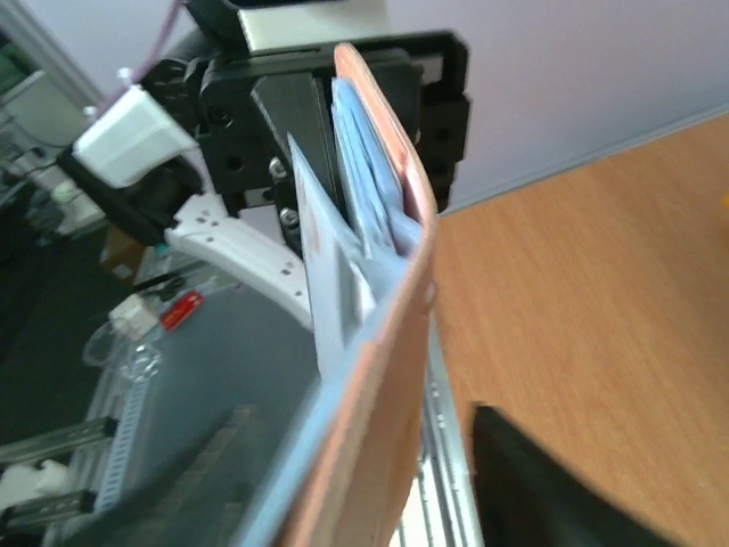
Report the depth value at the spot at pixel x=203, y=391.
[a] 27.9 inches
[b] 58.4 inches
Answer:
a
What's the z-distance of the spot at pixel x=655, y=286 from the camera?
[a] 20.7 inches
[b] 9.8 inches
[c] 14.3 inches
Answer:
a
I'd like the distance from the camera to the spot at pixel x=276, y=173.
[a] 12.1 inches
[b] 6.1 inches
Answer:
b
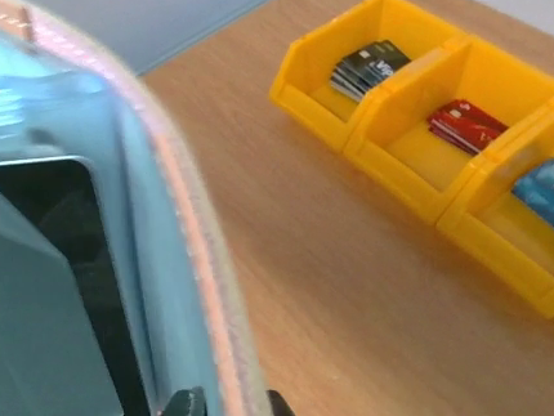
Report the depth value at the spot at pixel x=307, y=26.
[a] 19.2 inches
[b] 28.1 inches
Answer:
b
What's the z-distance of the spot at pixel x=387, y=250 from the camera?
[a] 19.7 inches
[b] 34.1 inches
Answer:
a
I'd like the distance from the camera to the spot at pixel x=401, y=268.
[a] 19.2 inches
[b] 33.4 inches
Answer:
a
